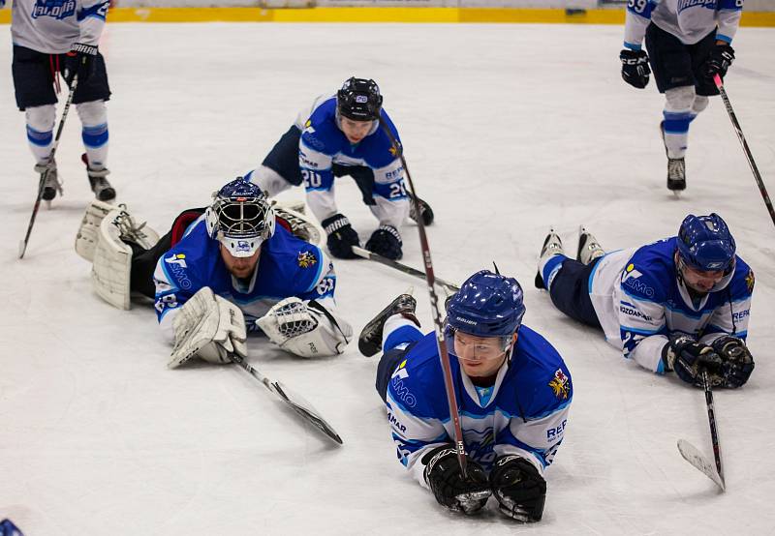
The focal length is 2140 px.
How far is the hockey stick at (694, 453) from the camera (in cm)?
607.8
